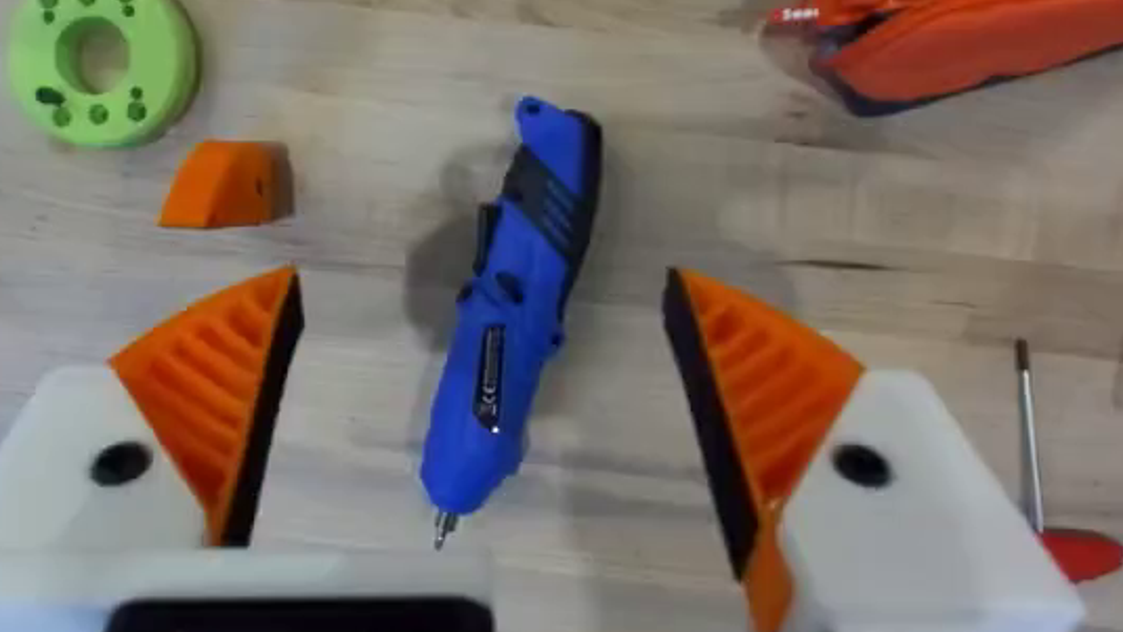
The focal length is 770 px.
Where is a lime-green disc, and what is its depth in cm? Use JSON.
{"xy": [101, 53], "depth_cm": 38.9}
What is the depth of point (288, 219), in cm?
39.7
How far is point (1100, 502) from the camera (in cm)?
39.7
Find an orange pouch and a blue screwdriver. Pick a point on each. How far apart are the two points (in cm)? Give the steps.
Orange pouch: pixel (977, 7), depth ≈ 29.6 cm
Blue screwdriver: pixel (511, 320), depth ≈ 35.7 cm
Offset in the image plane ≈ 21.8 cm
Depth offset = 35.7 - 29.6 = 6.1 cm
Distance = sqrt(offset in the image plane^2 + depth offset^2) = sqrt(21.8^2 + 6.1^2) = 22.6 cm
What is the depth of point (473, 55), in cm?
38.7
